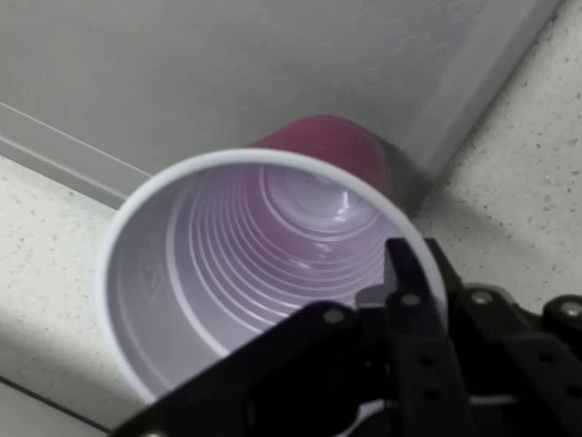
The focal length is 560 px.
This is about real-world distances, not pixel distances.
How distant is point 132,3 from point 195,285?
0.513ft

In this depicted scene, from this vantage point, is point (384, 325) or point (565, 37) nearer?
point (384, 325)

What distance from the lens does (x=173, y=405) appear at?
9.5cm

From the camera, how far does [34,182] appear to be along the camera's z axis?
33.9 cm

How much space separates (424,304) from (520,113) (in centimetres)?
16.4

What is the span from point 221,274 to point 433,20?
0.14 meters

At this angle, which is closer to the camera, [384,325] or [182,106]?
[384,325]

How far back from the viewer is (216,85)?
28.1cm

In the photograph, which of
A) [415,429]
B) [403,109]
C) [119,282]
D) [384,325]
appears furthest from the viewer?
[403,109]

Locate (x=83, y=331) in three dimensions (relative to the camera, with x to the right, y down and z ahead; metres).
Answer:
(-0.145, 0.079, 0.395)

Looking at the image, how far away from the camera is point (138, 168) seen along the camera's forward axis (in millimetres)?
316

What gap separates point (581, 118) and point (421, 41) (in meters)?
0.08

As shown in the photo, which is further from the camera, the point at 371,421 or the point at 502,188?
the point at 502,188

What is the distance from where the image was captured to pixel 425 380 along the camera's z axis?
0.09 m

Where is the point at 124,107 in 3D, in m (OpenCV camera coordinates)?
(-0.088, -0.059, 0.298)

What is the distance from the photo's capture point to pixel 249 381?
0.10 m

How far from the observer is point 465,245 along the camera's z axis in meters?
0.29

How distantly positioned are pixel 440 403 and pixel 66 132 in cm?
28.2

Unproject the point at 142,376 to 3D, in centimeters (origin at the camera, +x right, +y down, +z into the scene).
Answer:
(-4.2, 4.5, 15.9)

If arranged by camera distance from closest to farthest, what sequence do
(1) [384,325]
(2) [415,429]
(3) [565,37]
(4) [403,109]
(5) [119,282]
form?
(2) [415,429] < (1) [384,325] < (5) [119,282] < (3) [565,37] < (4) [403,109]

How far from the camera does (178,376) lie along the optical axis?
0.548 feet

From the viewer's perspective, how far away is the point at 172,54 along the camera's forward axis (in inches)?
10.94

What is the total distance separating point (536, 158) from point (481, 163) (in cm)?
2.5
